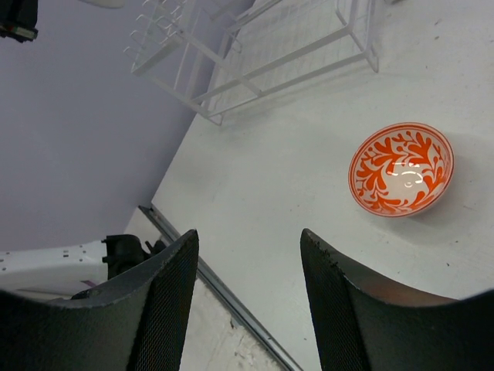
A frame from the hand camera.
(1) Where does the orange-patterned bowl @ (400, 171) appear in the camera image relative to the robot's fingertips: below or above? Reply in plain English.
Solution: In the camera image, the orange-patterned bowl @ (400, 171) is above the robot's fingertips.
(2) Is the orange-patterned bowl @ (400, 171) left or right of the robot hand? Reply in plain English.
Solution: I'm going with right.
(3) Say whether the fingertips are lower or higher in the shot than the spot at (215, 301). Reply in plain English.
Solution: In the shot, the fingertips appear higher than the spot at (215, 301).
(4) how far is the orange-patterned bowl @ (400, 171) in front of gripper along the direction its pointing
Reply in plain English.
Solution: About 0.176 meters, forward only.
